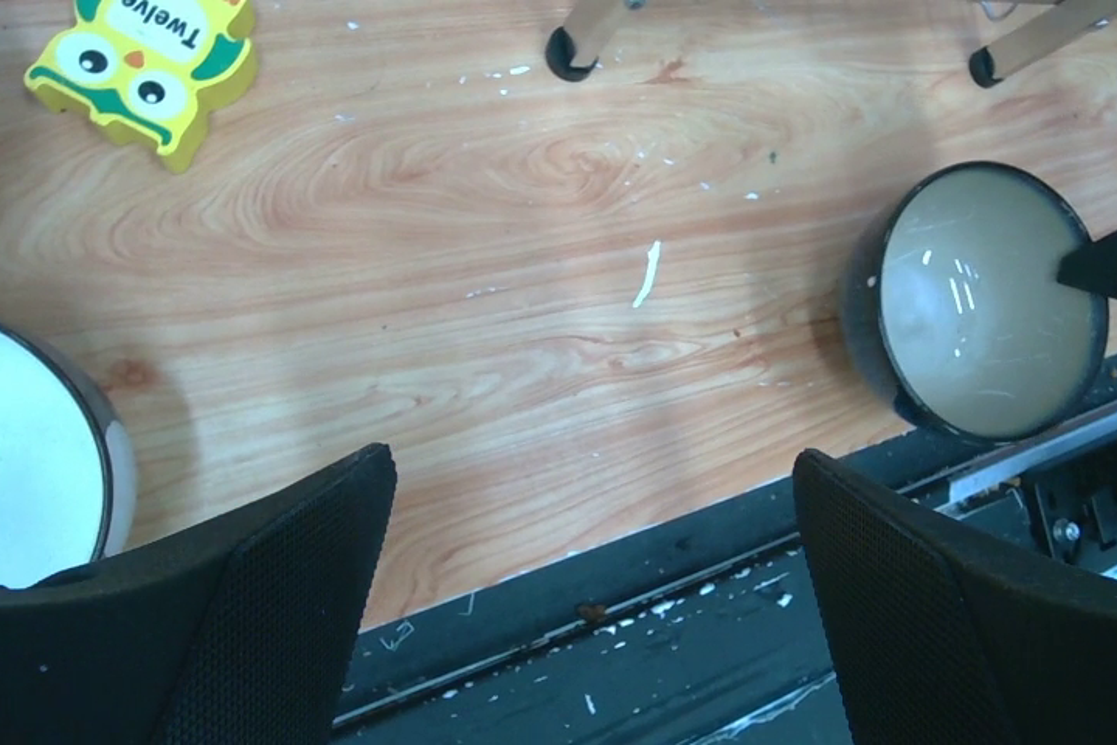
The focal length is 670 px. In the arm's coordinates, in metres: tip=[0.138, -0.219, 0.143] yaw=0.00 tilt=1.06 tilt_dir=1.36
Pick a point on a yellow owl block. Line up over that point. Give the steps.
Yellow owl block: pixel (149, 62)
Where the gripper would land: (477, 466)
Offset right in the image ≈ -0.126 m
Offset up in the image ≈ 0.135 m
Image right, in the arm's axes = (cos(yaw), sin(yaw)) = (cos(0.00), sin(0.00)) = (1.000, 0.000)
Image up, in the arm's axes = (-sin(yaw), cos(yaw)) = (0.000, 1.000)
Move = offset right * image right + offset up * image up = -0.126 * (1.000, 0.000) + 0.135 * (0.000, 1.000) = (-0.126, 0.135) m
New position = tip + move = (0.138, -0.219) + (-0.126, 0.135) = (0.012, -0.084) m
Distance to move = sqrt((-0.126)^2 + 0.135^2) = 0.185 m
Lined up before the move (within 0.02 m)? 0.185 >= 0.02, so no
